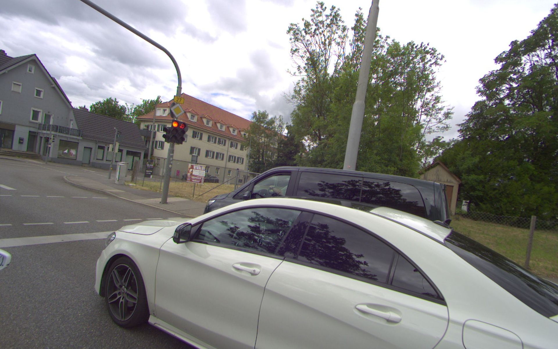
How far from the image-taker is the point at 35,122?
35.6 meters

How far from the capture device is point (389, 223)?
1852 mm

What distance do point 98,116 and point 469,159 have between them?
44973 mm

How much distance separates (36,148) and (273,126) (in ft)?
102

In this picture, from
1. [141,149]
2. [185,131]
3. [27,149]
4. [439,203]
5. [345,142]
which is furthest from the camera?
[141,149]

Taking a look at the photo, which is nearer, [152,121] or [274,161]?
[274,161]

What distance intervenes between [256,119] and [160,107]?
19.4 meters

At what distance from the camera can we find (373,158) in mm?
10448

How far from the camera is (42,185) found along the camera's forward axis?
503 inches

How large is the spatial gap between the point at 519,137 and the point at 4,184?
27.9 m

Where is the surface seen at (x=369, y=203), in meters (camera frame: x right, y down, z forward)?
(0.75, 0.17, 2.42)

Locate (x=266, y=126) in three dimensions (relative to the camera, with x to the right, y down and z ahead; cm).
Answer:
(-213, -800, 4305)

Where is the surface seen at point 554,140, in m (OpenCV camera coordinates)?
(19.00, -2.82, 19.90)

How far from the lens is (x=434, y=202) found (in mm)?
3913

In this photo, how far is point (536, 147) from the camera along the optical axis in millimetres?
20919

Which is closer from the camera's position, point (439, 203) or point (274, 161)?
point (439, 203)

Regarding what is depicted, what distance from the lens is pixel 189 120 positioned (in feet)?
168

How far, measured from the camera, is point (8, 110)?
1316 inches

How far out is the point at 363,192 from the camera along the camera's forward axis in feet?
14.3

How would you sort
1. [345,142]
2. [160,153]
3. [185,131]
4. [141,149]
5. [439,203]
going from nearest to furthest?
[439,203] → [345,142] → [185,131] → [141,149] → [160,153]

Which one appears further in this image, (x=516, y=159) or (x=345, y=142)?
(x=516, y=159)

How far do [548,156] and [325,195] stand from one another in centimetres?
2595

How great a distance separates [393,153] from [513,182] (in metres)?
13.6
